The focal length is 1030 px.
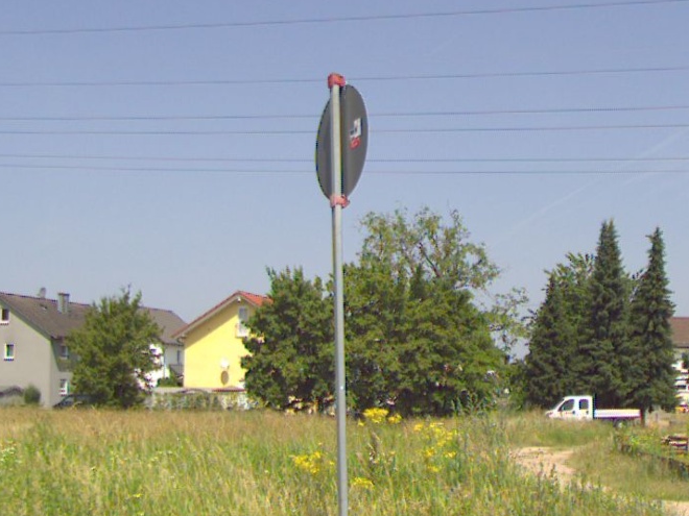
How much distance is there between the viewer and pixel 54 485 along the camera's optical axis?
20.1ft

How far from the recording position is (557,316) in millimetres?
69937

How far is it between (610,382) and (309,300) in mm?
23579

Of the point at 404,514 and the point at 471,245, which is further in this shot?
the point at 471,245

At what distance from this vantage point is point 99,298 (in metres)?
64.5

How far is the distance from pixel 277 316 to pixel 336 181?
51.4 metres

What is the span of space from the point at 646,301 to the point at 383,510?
65.6 meters

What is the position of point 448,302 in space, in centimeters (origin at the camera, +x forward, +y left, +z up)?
(5845, -597, -247)

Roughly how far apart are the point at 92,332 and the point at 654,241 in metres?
37.7

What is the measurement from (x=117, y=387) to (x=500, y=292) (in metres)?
29.6

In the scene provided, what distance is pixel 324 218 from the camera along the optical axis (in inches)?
215

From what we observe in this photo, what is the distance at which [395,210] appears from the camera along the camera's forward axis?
262 feet

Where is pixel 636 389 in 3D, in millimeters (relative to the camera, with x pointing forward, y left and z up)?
(68827, -19832, -8536)

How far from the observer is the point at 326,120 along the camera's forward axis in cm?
557

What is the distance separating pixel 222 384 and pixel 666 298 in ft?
109

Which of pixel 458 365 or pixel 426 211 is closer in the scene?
pixel 458 365

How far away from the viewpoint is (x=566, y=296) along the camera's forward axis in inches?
2961

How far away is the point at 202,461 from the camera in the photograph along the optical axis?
8.31m

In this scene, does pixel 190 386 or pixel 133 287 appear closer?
pixel 133 287

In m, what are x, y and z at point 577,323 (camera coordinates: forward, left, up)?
(74.15, -17.00, -4.61)

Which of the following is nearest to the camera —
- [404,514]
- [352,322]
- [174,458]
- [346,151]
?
[346,151]

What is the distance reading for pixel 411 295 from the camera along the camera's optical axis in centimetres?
5665

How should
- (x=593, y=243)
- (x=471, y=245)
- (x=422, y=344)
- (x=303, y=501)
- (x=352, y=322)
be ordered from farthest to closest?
(x=471, y=245), (x=593, y=243), (x=352, y=322), (x=422, y=344), (x=303, y=501)
